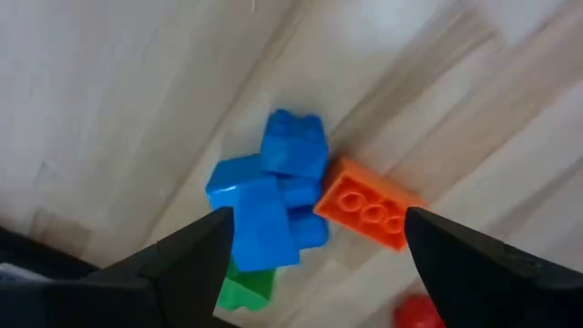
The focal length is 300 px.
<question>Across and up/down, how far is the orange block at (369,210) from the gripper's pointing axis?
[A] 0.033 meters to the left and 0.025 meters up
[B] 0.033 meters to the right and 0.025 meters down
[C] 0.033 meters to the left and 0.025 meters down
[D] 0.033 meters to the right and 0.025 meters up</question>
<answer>B</answer>
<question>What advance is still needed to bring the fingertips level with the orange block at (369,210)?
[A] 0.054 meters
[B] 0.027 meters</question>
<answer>A</answer>
